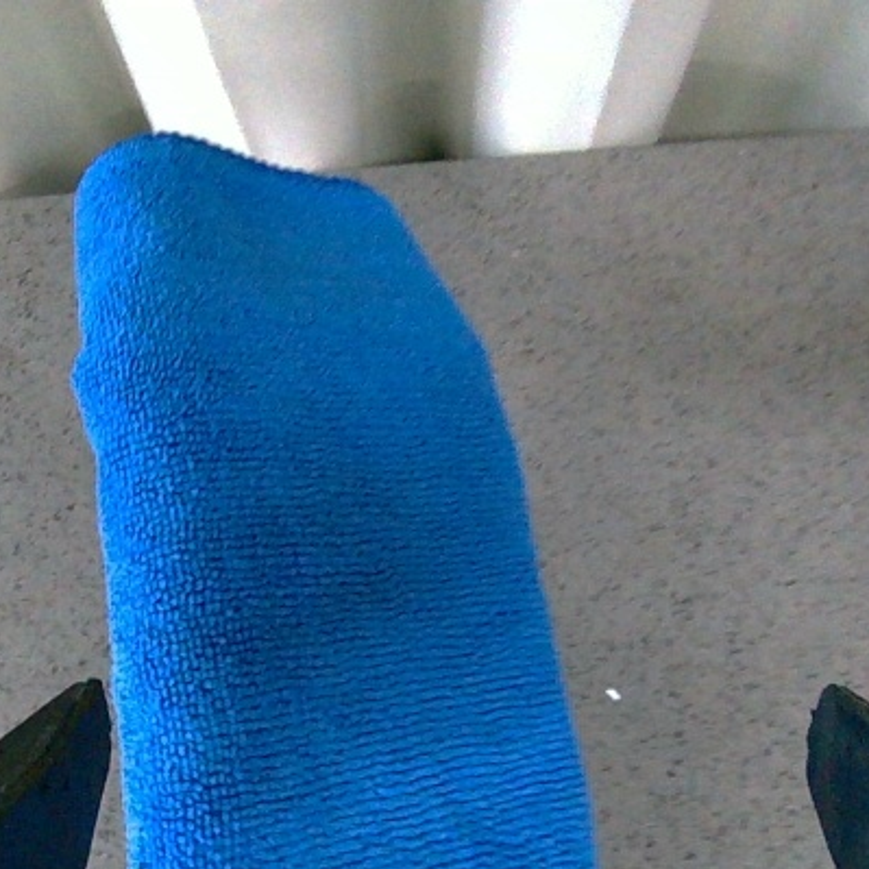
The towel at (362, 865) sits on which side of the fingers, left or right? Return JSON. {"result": "left"}
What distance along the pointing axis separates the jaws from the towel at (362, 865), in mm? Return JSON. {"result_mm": 29}
